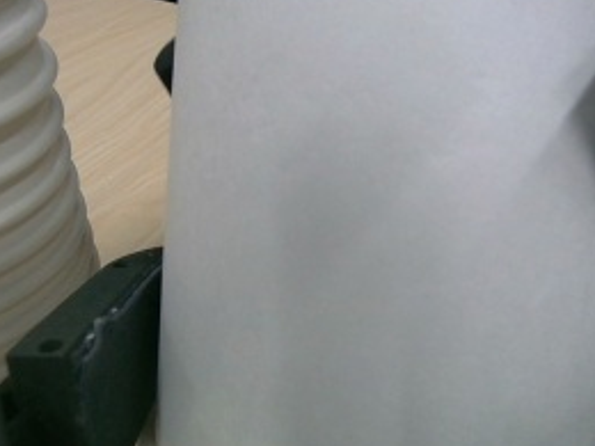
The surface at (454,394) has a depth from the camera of 5.9 centimeters.
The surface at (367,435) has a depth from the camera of 6.0 centimeters.
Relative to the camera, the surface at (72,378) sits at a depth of 6.3 centimeters.
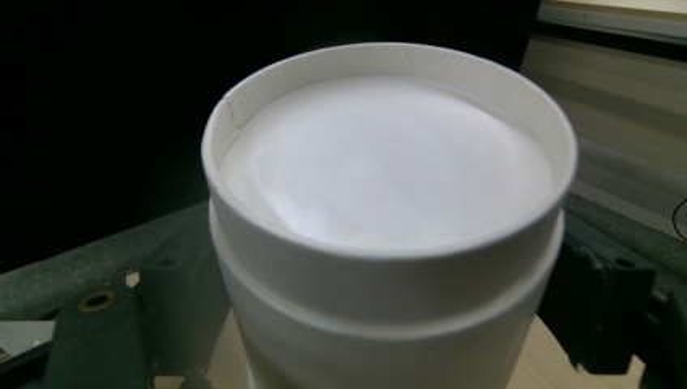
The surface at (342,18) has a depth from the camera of 90.2 centimeters.
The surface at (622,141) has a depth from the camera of 136.6 centimeters.
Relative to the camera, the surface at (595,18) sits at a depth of 124.1 centimeters.
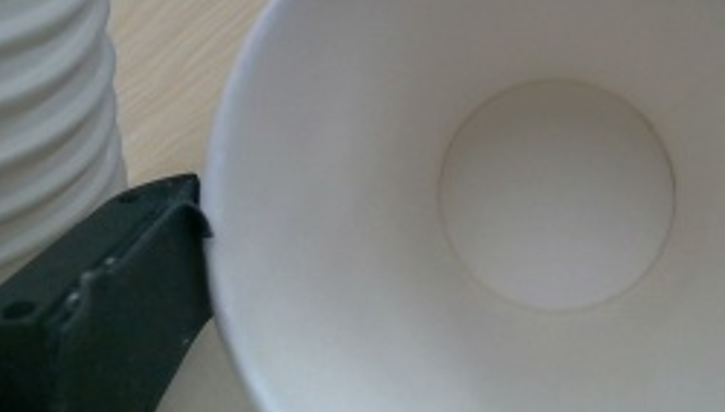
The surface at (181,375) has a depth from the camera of 22.3 centimeters.
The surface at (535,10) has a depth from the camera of 11.1 centimeters.
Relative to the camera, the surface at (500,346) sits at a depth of 11.4 centimeters.
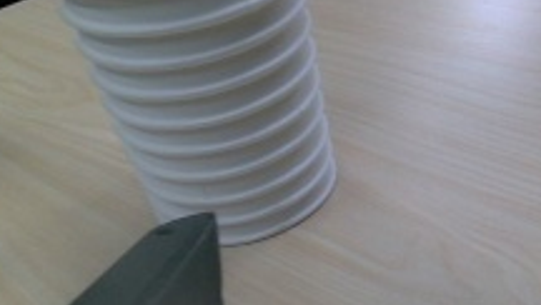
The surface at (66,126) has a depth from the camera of 35.1 centimeters.
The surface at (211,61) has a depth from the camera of 19.0 centimeters.
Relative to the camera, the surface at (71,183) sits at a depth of 29.9 centimeters.
